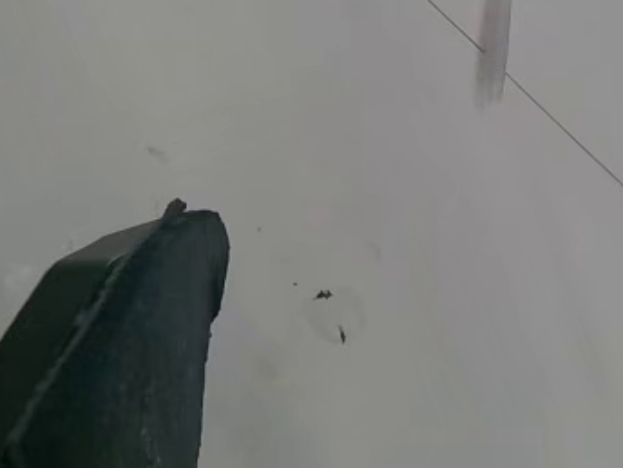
Q: What depth would a depth sensor at the camera report for the surface at <194, 352>? (Unit: centimetres)
A: Approx. 9.2cm
Q: Depth reading at the surface at <596, 191>? (Unit: centimetres)
A: Approx. 28.5cm
Q: Depth estimate for the surface at <388, 269>, please. (Unit: centimetres)
A: Approx. 21.7cm
Q: What's the camera depth reading for the surface at <306, 31>? (Unit: centimetres)
A: Approx. 22.7cm
Q: Which has the larger depth value, the surface at <171, 267> or the surface at <471, 300>?
A: The surface at <471, 300>
Q: Distance of the surface at <343, 193> from the lens? (Unit: centimetres)
A: Approx. 21.6cm
